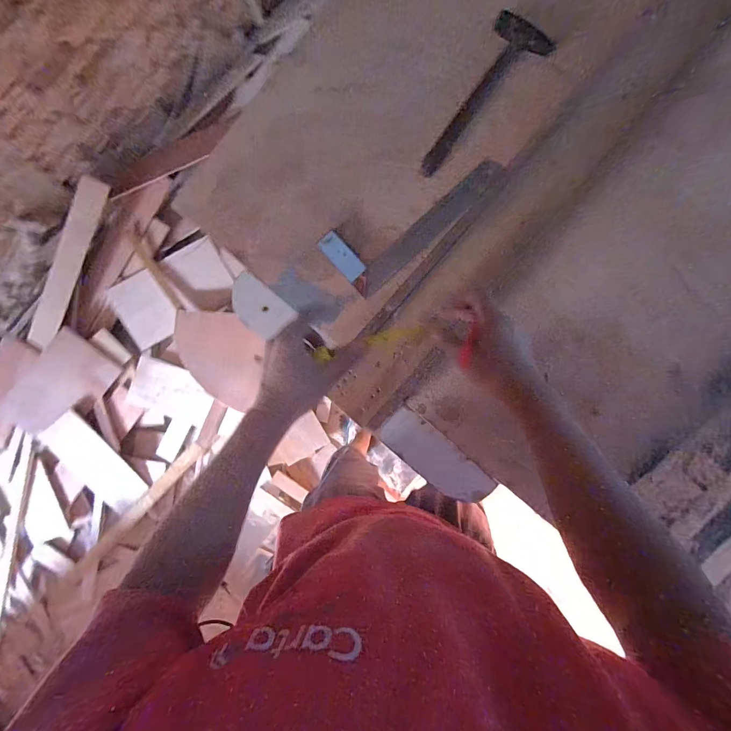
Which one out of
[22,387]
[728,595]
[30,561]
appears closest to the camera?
[728,595]

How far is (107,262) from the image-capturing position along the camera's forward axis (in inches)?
50.76

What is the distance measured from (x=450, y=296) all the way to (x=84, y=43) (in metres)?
1.38

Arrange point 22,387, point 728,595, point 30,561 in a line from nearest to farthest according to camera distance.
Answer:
point 728,595
point 22,387
point 30,561

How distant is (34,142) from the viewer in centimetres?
110.1

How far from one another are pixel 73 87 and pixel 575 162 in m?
1.45

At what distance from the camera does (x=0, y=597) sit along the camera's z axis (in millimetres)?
1423

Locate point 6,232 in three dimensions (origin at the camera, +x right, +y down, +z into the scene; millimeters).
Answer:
(-1223, -454, 1205)

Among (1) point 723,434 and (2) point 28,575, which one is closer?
(1) point 723,434

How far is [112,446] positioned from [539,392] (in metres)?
1.49

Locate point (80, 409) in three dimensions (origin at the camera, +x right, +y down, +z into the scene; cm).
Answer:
(-105.5, 16.2, 130.9)

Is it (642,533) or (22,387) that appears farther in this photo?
(22,387)

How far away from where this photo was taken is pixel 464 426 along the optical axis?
582 millimetres

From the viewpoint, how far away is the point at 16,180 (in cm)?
114.4

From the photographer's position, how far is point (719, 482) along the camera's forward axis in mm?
542

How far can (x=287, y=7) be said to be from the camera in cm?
136.1

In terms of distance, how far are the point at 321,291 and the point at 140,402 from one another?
1128mm

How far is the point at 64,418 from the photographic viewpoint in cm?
130.2

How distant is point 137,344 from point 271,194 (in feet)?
3.43

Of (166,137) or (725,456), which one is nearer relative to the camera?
(725,456)

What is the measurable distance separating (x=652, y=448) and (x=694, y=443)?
63mm

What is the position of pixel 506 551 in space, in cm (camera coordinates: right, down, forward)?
(42.3, 56.0, 106.3)

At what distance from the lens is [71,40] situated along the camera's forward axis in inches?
40.22
